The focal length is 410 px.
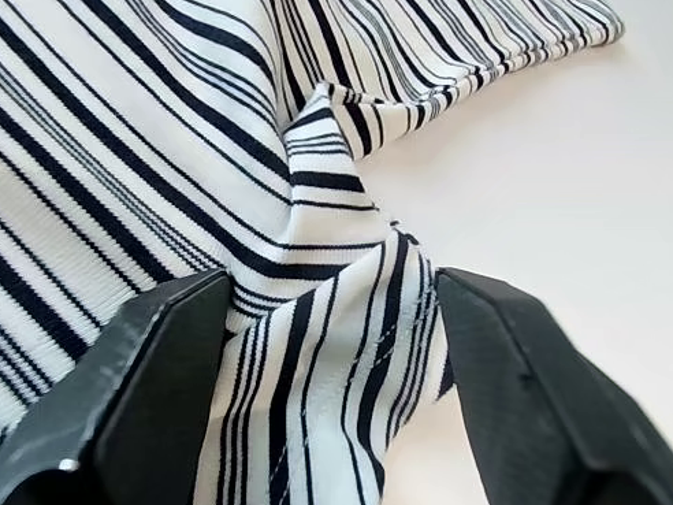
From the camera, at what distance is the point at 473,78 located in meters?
0.166

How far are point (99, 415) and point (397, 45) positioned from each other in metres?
0.154

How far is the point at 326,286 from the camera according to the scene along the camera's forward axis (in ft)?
0.329

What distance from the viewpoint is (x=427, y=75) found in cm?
15.8

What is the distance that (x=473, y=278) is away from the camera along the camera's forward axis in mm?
86

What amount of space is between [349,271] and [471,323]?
3.4 centimetres

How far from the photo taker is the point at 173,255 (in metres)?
0.100

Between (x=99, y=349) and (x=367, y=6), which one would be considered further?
(x=367, y=6)

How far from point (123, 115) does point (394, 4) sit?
0.388ft

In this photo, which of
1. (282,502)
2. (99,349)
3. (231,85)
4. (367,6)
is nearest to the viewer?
(99,349)

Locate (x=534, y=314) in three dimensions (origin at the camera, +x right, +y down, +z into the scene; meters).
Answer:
(0.033, 0.010, 0.068)

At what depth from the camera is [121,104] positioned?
0.347ft

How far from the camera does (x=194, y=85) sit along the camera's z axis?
11.4 cm

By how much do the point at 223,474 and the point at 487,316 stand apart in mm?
61

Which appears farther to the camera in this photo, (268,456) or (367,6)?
(367,6)

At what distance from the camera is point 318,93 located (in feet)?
0.427

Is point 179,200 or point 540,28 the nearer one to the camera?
point 179,200

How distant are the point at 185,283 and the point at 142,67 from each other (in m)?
0.068

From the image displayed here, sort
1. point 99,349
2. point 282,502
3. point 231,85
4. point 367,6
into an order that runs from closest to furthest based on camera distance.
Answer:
point 99,349 < point 282,502 < point 231,85 < point 367,6

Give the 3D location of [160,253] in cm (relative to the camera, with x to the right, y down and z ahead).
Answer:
(-4.2, 0.0, 9.9)

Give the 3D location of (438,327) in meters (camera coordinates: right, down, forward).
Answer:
(0.025, 0.019, 0.103)

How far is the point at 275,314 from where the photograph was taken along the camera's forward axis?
0.313 feet

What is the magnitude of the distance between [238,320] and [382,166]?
2.65 inches
